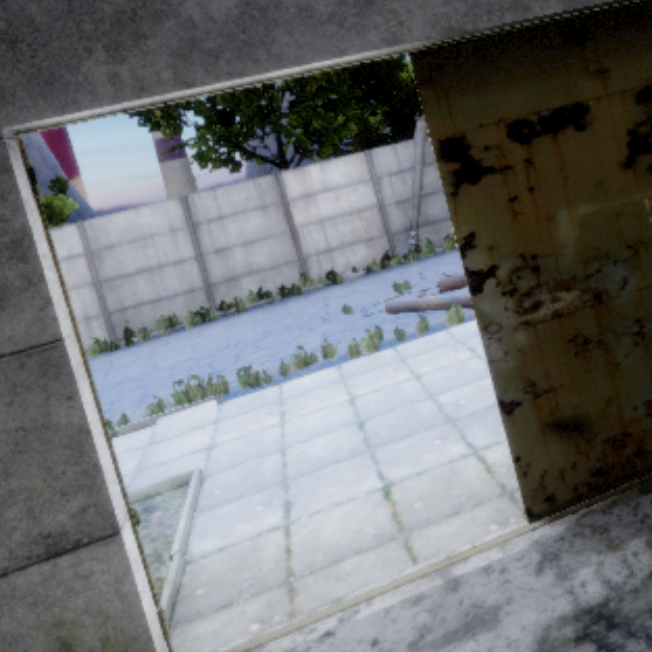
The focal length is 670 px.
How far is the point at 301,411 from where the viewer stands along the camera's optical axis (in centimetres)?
1044

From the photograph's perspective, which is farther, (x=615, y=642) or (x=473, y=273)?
(x=473, y=273)

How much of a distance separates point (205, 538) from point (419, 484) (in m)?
2.23

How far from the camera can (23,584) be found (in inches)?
199

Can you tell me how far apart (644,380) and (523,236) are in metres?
1.64

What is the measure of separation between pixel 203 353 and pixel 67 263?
6911mm

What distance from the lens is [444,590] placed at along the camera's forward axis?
524 centimetres

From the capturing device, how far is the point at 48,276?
4753 millimetres

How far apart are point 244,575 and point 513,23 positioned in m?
5.26

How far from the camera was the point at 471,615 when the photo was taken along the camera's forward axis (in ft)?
16.0

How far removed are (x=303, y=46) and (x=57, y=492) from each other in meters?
3.32

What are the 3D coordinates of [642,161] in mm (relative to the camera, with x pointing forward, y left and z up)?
(5043, -2629, 1340)

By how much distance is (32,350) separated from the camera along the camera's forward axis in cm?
477

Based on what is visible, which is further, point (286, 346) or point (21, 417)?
point (286, 346)

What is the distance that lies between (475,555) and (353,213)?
16.9 meters

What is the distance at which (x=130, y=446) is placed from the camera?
11.4 metres

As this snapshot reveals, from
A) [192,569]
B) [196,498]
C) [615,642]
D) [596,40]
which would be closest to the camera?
[615,642]

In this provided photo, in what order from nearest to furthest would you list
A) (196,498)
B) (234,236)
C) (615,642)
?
(615,642), (196,498), (234,236)

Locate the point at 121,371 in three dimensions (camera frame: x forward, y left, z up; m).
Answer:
(17.33, 4.57, -0.86)

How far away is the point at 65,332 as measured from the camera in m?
4.83

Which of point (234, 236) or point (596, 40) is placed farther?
point (234, 236)

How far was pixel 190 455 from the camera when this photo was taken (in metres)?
10.2

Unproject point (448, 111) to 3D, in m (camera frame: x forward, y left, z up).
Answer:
(4.85, -0.94, 1.65)
